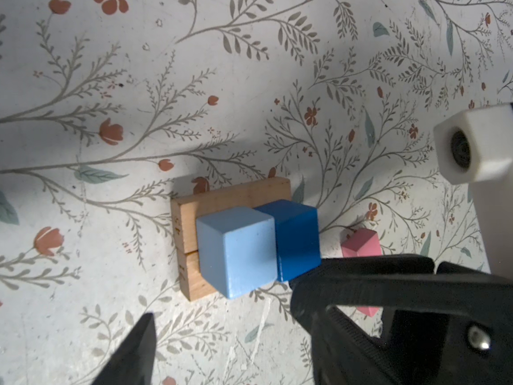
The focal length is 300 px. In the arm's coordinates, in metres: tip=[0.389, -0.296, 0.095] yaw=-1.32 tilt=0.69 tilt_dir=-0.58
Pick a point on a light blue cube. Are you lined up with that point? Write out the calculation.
Light blue cube: at (236, 237)
Where the gripper would land if it went straight down: (152, 258)
Gap right in the picture ≈ 0.026 m
Gap up in the picture ≈ 0.017 m
Picture right, in the arm's axes = (cos(yaw), sin(yaw)) = (cos(-1.32), sin(-1.32)) = (0.248, -0.969)
Picture up, in the arm's axes = (-sin(yaw), cos(yaw)) = (0.969, 0.248)
Move = gap right × picture right + gap up × picture up = 0.026 × (0.248, -0.969) + 0.017 × (0.969, 0.248) = (0.023, -0.021) m
Goal = tip + move = (0.389, -0.296) + (0.023, -0.021) = (0.412, -0.317) m
Length of the move = √(0.023² + (-0.021)²) = 0.031 m
Lined up (within 0.02 m)? 0.031 ≥ 0.02, so no
